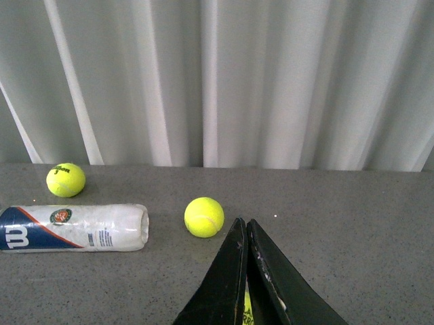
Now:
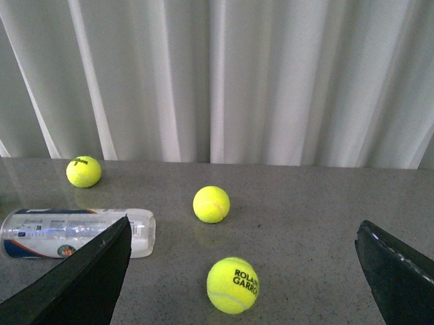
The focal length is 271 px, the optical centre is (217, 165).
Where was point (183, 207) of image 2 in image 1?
[174, 219]
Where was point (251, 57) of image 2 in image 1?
[246, 54]
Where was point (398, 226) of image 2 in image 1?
[404, 237]
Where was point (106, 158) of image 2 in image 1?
[91, 163]
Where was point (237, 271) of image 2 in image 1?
hidden
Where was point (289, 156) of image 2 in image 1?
[287, 158]
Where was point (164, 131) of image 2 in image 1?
[153, 133]
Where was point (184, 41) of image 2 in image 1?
[173, 37]
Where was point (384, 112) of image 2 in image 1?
[388, 113]
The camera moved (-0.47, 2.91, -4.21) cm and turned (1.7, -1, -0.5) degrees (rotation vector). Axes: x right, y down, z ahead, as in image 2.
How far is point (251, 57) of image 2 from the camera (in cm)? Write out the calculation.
Same point in image 1: (246, 54)
Lens distortion: small
Corrected for the turn = (246, 54) rotated by (-1.7, 1, 0.5) degrees = (251, 63)
Parallax in y = 63 - 57 = 6 px, too small to triangulate
Depth ~ 57.1 cm
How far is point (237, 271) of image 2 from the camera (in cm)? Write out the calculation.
Same point in image 1: hidden, so can't triangulate
Depth ~ 33.6 cm
